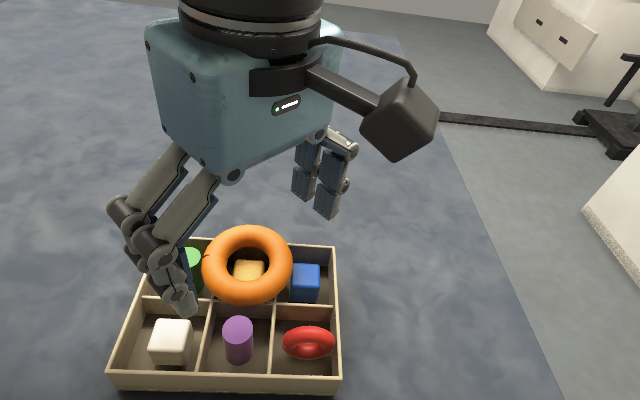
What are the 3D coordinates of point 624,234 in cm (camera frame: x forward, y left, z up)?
(142.1, -120.1, -13.6)

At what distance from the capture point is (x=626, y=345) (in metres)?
1.165

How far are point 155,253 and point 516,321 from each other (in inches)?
12.86

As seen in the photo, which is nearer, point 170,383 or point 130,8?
point 170,383

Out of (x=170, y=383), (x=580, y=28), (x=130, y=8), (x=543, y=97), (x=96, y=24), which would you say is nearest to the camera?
(x=170, y=383)

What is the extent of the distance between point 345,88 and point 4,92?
0.581 metres

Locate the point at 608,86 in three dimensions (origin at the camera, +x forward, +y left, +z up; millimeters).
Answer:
(2572, -2060, 811)

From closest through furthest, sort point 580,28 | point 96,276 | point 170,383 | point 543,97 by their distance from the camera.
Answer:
point 170,383, point 96,276, point 580,28, point 543,97

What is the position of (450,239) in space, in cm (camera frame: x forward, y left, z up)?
(40.8, -14.8, -4.5)

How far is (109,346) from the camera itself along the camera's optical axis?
0.917ft

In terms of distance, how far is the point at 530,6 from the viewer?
275.8cm

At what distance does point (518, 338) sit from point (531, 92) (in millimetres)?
2719

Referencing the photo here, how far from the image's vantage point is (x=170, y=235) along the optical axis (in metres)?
0.178

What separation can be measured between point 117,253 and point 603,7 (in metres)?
2.956

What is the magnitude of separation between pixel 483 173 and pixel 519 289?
66.4 centimetres

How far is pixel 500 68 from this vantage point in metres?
2.801

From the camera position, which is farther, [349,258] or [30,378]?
[349,258]

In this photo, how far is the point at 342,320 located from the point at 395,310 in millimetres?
52

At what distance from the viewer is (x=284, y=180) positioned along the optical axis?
1.460 feet

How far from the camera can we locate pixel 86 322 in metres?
0.290

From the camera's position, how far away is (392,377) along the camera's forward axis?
0.949 feet

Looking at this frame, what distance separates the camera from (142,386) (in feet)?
0.834

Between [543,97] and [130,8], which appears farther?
[543,97]
